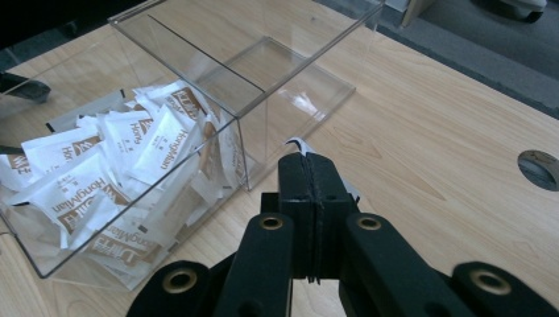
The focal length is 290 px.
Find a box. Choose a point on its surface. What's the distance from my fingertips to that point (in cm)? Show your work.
Where the fingertips would meet: at (301, 175), depth: about 11.2 cm
Box: at (264, 56), depth: about 37.9 cm
Forward = object depth - fingertip depth = 37.9 - 11.2 = 26.7 cm
Right of the fingertips: about -2.8 cm
Down from the fingertips: about -14.1 cm
Straight-line distance = sqrt(forward^2 + right^2 + down^2) = sqrt(26.7^2 + (-2.8)^2 + (-14.1)^2) = 30.3 cm
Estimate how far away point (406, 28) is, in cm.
137.8
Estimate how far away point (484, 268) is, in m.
0.057
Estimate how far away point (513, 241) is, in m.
0.255
